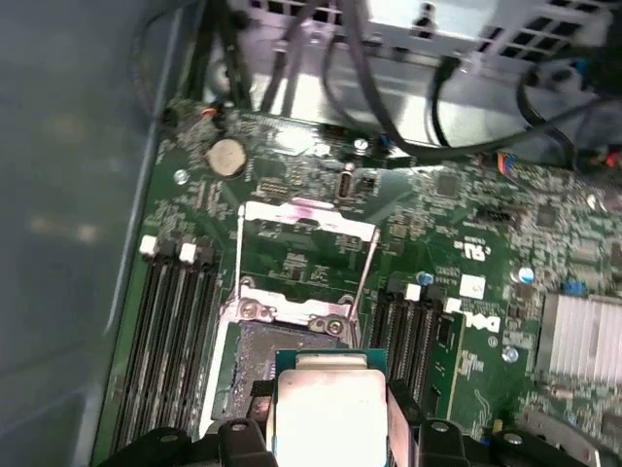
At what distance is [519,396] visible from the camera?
0.207 meters

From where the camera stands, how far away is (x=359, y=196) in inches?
8.40

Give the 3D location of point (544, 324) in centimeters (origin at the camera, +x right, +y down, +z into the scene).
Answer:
(12.8, 4.7, 20.7)

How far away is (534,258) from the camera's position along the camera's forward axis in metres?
0.213

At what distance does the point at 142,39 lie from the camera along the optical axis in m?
0.179

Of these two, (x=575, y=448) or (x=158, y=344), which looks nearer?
(x=575, y=448)

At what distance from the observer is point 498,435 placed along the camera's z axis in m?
0.104

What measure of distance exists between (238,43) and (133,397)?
20.8 centimetres

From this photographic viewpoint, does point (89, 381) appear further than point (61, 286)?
Yes

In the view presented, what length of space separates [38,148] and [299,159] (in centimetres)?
12.3

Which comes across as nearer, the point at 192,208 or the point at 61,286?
the point at 61,286

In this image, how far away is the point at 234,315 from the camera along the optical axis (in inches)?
8.08

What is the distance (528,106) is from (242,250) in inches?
6.78

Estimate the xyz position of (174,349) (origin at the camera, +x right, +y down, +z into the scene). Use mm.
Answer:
(-71, 59, 203)

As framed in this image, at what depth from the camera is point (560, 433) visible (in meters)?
0.161

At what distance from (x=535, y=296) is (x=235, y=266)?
6.54 inches

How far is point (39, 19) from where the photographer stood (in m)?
0.118

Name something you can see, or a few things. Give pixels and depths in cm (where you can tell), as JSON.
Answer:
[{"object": "cpu cover", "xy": [309, 219]}, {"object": "green motherboard", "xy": [466, 223], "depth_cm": 21.4}, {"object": "coin battery", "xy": [227, 155], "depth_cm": 20.8}]
